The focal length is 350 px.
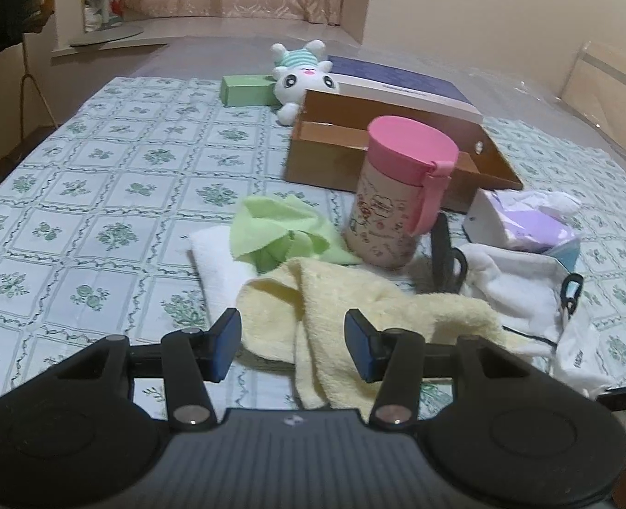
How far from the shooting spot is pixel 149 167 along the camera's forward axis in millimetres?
432

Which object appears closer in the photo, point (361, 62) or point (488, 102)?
point (361, 62)

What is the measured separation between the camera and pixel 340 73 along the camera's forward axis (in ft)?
2.211

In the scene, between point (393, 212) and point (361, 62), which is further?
point (361, 62)

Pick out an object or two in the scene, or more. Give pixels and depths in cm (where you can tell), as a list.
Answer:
- open brown cardboard box (348, 147)
- white plush toy (302, 77): 56.5 cm
- small green box (246, 91): 60.8 cm
- crumpled green cloth (279, 227)
- pale yellow towel (348, 303)
- pink lid (411, 142): 29.8 cm

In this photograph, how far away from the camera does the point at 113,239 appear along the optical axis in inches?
12.96

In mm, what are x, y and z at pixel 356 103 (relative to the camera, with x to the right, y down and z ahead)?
(80, -265, 567)

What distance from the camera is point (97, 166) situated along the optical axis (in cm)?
41.7

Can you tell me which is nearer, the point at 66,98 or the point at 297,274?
the point at 297,274

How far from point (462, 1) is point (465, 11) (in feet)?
0.175

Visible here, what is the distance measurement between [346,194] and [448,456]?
1.374ft

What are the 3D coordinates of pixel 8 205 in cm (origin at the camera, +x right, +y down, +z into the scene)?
(-40.9, -5.7, 32.5)

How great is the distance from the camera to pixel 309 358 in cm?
24.5

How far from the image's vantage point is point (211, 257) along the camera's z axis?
30.3cm

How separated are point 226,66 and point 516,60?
4.763 feet

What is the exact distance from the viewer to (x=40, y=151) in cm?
41.5

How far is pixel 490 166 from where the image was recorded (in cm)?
51.9

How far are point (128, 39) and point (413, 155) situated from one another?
1.534 meters
